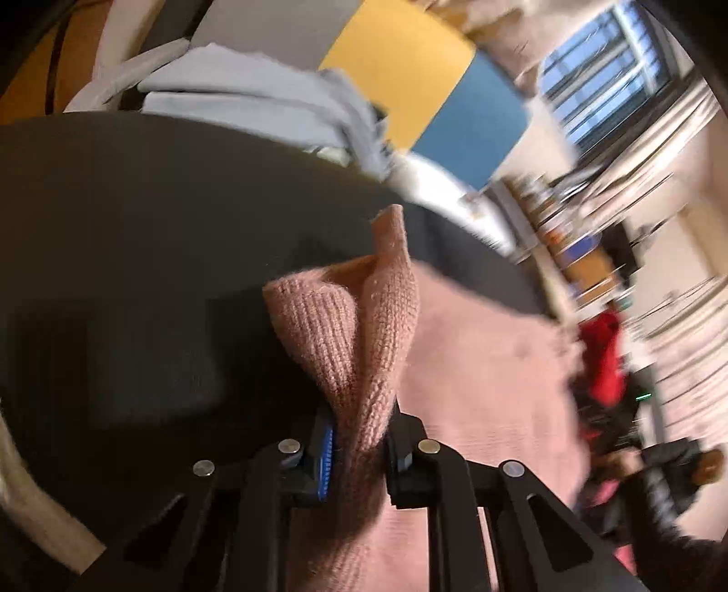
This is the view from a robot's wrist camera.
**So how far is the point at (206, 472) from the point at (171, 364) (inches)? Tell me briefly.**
3.4 inches

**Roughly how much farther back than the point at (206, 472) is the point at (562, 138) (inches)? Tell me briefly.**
Around 37.5 inches deeper.

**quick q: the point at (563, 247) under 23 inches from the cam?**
no

